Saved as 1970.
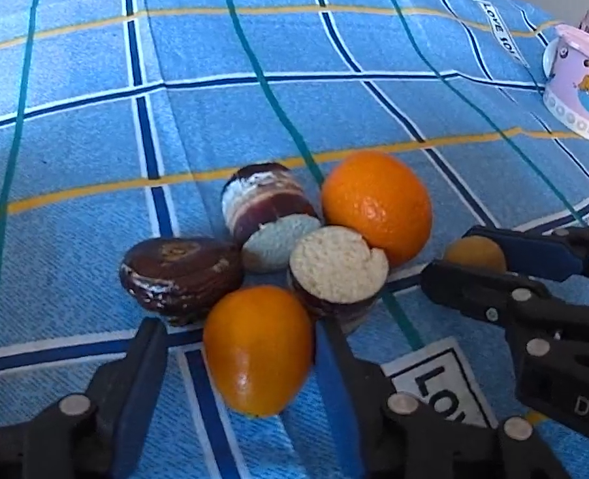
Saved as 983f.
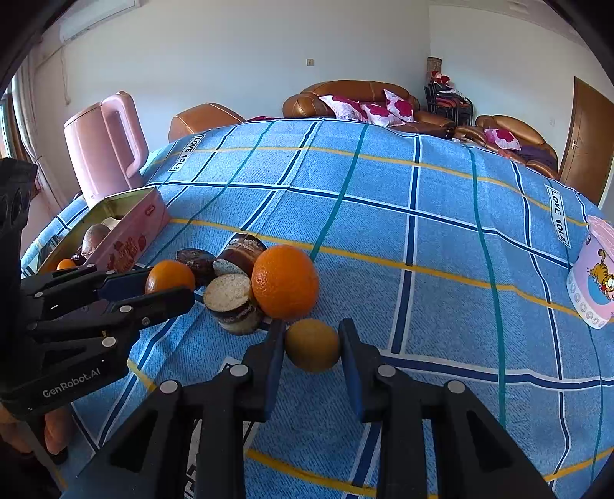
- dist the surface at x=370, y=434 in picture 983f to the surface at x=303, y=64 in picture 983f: 2875 mm.
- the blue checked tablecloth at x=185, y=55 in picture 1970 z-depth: 235 mm.
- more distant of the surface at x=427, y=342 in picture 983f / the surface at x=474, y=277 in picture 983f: The surface at x=474, y=277 in picture 983f.
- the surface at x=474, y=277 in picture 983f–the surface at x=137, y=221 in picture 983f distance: 330 mm.
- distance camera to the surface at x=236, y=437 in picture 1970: 112 mm.
